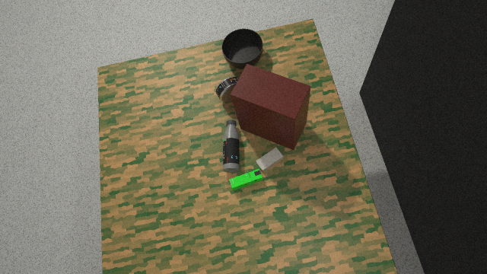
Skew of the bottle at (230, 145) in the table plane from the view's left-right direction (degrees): 90°
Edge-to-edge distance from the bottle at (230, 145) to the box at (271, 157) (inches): 2 inches
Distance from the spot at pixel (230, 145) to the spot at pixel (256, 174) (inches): 4 inches
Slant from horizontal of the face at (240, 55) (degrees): 0°
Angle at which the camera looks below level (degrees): 67°
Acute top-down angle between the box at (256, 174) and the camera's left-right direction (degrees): 18°
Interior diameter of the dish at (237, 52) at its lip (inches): 5 inches
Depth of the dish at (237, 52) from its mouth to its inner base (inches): 2 inches
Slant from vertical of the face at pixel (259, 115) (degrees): 0°
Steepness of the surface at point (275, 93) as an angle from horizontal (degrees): 0°
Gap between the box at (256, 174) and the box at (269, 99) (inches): 4 inches
